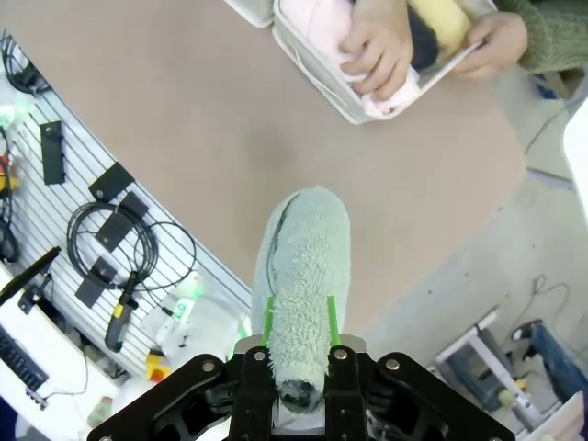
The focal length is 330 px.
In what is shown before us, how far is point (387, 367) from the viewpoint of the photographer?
0.097 meters

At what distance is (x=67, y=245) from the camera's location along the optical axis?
667 millimetres

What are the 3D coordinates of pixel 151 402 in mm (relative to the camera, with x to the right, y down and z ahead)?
(-41, 50, 80)

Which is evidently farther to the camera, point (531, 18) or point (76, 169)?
point (76, 169)

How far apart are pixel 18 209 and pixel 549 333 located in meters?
2.877

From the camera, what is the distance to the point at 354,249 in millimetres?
602

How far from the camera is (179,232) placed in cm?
71.4

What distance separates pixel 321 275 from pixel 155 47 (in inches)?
20.29

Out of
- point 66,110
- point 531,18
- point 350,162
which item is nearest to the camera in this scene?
point 531,18

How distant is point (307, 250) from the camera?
0.153 m

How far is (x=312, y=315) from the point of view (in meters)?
0.122

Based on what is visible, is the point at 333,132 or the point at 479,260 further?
the point at 479,260

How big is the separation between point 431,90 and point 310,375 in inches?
22.24

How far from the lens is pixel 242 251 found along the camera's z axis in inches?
23.06

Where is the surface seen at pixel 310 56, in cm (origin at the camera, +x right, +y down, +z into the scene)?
(2.0, -21.8, 38.8)

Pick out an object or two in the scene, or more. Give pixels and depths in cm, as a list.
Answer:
- yellow roll (443, 18): 41.1 cm
- dark roll (421, 41): 43.1 cm

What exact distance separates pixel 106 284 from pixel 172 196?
0.355 metres

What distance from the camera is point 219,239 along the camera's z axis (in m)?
0.576
